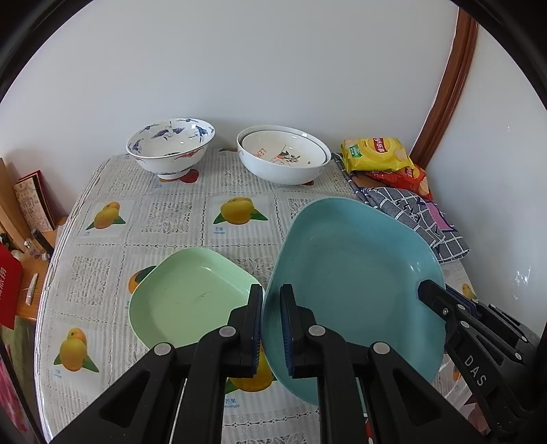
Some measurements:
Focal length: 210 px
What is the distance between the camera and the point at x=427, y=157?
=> about 547 mm
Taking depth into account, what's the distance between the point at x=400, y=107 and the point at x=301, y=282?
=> about 649 mm
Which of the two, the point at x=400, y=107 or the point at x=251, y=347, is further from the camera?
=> the point at x=400, y=107
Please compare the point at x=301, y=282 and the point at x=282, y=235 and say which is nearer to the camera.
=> the point at x=301, y=282
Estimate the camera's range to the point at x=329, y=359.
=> about 61 mm
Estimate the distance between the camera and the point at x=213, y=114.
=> about 421 mm
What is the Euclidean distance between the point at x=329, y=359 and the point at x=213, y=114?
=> about 512 mm
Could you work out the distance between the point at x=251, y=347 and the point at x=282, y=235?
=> about 267 mm
